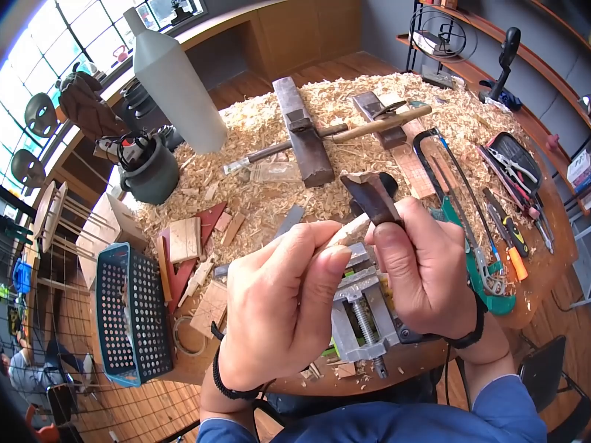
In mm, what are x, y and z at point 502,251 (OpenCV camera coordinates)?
(465, 64, 347)

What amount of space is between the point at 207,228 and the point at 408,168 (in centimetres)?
45.1

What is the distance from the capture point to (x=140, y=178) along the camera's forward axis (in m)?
0.409

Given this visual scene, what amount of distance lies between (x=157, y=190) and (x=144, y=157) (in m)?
0.087

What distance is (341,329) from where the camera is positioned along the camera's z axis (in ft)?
0.888

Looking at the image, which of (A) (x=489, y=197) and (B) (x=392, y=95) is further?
(B) (x=392, y=95)

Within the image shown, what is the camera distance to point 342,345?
26.6 centimetres

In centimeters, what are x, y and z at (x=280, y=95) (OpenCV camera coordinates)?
(-4.4, -34.0, 54.5)

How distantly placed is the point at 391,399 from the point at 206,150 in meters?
0.706

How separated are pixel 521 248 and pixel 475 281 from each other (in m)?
0.181

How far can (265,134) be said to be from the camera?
1.720ft

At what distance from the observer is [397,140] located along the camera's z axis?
1.433 ft

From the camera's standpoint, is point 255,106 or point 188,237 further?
point 255,106

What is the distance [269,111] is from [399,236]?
1.766ft

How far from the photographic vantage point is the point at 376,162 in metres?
0.444

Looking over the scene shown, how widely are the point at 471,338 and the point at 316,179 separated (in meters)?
0.356

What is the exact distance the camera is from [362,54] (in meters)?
1.970

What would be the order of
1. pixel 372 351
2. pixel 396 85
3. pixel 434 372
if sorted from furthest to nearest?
1. pixel 396 85
2. pixel 434 372
3. pixel 372 351

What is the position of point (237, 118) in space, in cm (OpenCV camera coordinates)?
(-16.3, -28.7, 57.1)

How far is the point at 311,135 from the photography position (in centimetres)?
44.4

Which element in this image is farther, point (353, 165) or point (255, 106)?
point (255, 106)

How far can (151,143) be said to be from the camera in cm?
42.3

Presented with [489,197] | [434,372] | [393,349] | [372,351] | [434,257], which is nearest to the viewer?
[434,257]
